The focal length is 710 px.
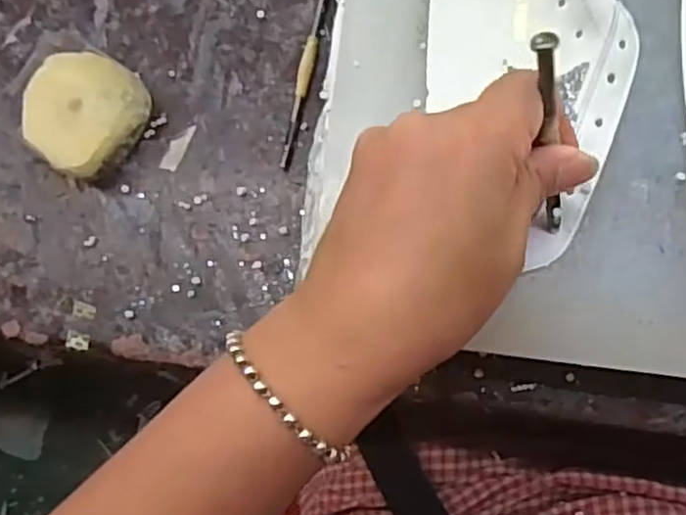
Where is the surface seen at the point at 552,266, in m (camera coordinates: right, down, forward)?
(0.092, 0.004, 0.304)

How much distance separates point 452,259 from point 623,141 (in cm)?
13.0

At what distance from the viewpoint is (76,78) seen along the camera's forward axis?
0.391 m

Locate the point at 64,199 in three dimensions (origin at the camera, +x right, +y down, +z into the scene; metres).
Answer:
(-0.151, -0.031, 0.401)

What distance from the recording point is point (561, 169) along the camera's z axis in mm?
262

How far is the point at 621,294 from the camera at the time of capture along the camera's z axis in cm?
29.9

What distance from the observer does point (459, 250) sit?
0.229 meters

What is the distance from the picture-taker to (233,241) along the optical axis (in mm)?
380

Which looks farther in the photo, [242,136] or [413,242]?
[242,136]

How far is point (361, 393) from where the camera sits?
0.750ft

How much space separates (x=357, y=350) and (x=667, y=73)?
0.195 metres

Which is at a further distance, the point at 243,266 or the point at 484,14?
the point at 243,266

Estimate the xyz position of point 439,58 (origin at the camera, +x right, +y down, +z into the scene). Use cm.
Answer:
(4.5, -9.0, 32.6)

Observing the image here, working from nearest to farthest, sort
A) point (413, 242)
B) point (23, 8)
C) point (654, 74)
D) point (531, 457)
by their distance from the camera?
point (413, 242)
point (654, 74)
point (23, 8)
point (531, 457)

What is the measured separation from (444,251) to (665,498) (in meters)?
0.310

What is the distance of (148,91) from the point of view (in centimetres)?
40.1

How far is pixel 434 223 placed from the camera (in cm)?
22.6

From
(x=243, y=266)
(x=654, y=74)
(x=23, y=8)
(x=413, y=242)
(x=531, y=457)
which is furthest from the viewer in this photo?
(x=531, y=457)

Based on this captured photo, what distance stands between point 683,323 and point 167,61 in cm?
29.8

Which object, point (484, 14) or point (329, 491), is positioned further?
point (329, 491)

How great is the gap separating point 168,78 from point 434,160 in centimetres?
22.5

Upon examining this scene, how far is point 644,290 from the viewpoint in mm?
298

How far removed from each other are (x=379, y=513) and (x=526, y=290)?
0.229 meters
